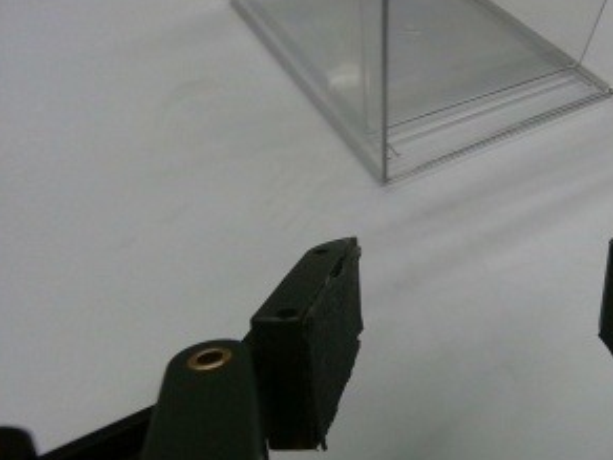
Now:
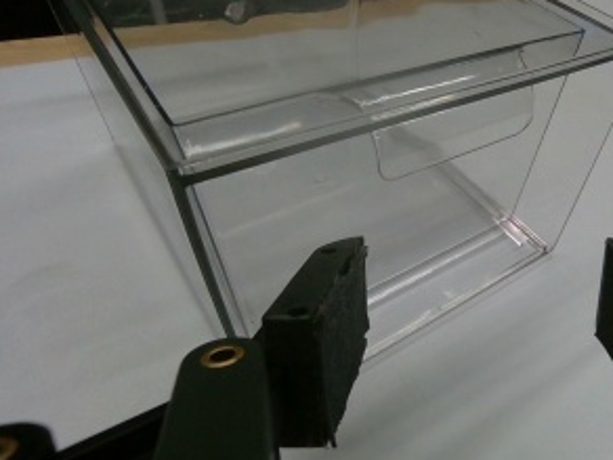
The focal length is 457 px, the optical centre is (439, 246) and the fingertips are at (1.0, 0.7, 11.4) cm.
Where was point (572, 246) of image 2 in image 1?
out of view
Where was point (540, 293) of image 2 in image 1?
[605, 122]
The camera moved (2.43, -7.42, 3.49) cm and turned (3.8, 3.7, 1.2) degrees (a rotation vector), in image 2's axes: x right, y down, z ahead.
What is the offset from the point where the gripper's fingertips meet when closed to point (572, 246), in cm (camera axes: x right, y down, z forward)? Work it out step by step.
Same point in image 1: out of view, so can't triangulate
Depth by eye ≈ 24.5 cm
Right of the camera = (x − centre x) × depth ÷ focal length = (572 − 439) × 24.5 ÷ 457 = 7.1 cm
Down from the camera = (y − centre y) × depth ÷ focal length = (246 − 246) × 24.5 ÷ 457 = 0.0 cm
From the fingertips = (right, down, depth) − fingertips = (7.1, 0.0, 24.5) − (1.0, 0.7, 11.4) = (6.1, -0.7, 13.1) cm
Would closing now pinch that exact spot? no
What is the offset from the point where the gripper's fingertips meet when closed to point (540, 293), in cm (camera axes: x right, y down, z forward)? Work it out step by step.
Same point in image 1: (605, 122)
Lens distortion: small
Without the rotation = (605, 122) rotated by (-3.8, -3.7, -1.2) degrees = (568, 153)
Shift in y = 153 − 293 = -140 px
Pixels from centre = 153 − 246 = -93 px
Depth = (focal length × move down − pixels from centre × move ahead) ÷ shift = (457 × (-7.42) − (-93) × 3.49) ÷ (-140) = (-3390.94 − (-324.57)) ÷ (-140) = -3066.37 ÷ (-140) = 21.9 cm
Right of the camera = (x − centre x) × depth ÷ focal length = (540 − 439) × 21.9 ÷ 457 = 4.8 cm
Down from the camera = (y − centre y) × depth ÷ focal length = (293 − 246) × 21.9 ÷ 457 = 2.3 cm
From the fingertips = (right, down, depth) − fingertips = (4.8, 2.3, 21.9) − (1.0, 0.7, 11.4) = (3.8, 1.6, 10.5) cm
Would closing now pinch that exact spot? no
